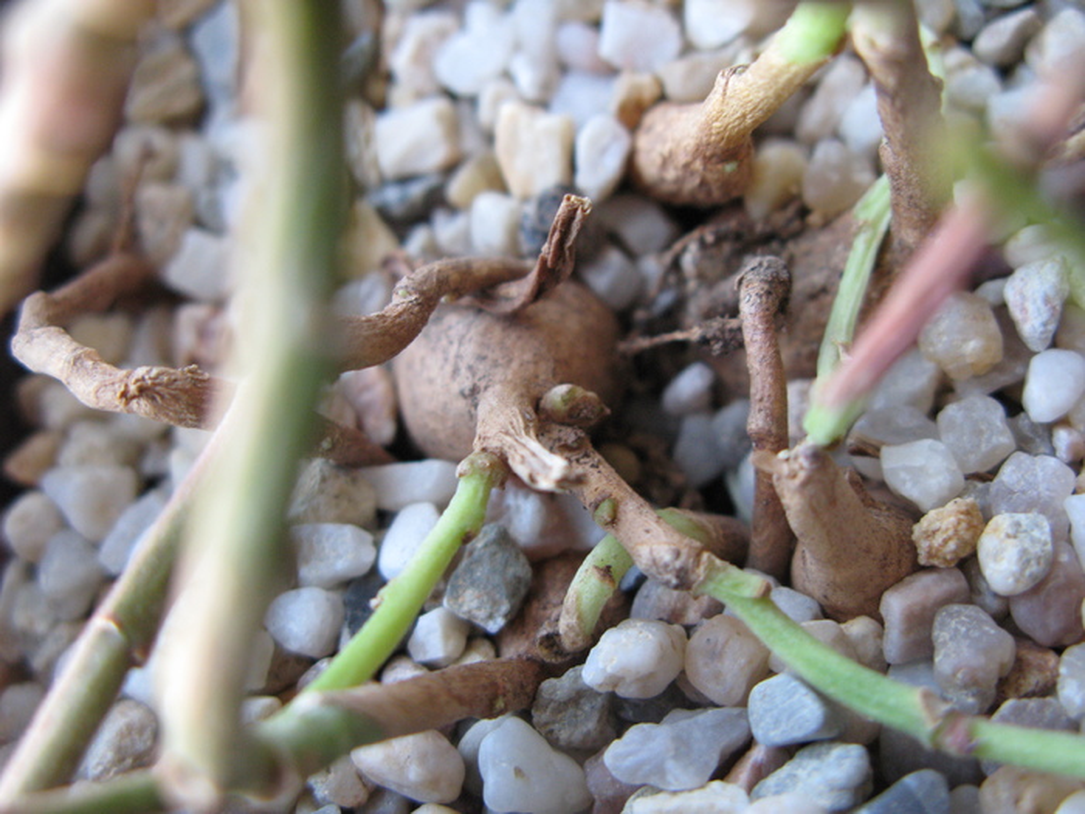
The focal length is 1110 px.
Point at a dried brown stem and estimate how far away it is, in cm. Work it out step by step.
Position in the image: (766, 407)
Edges: (763, 258), (772, 574)
Span in pixels = √((772 − 763)² + (574 − 258)²) = 316 px
Actual span ≈ 2.3 cm
Depth = focal length × actual span / span in pixels = 1110 × 2.3 / 316 = 8.1 cm
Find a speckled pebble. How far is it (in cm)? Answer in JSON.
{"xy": [636, 658], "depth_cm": 7.5}
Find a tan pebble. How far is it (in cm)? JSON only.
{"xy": [949, 532], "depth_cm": 7.7}
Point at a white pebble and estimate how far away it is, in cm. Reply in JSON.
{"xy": [529, 772], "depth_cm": 7.6}
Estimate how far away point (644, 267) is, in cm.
10.4
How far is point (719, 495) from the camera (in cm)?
9.8
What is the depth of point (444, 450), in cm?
9.6
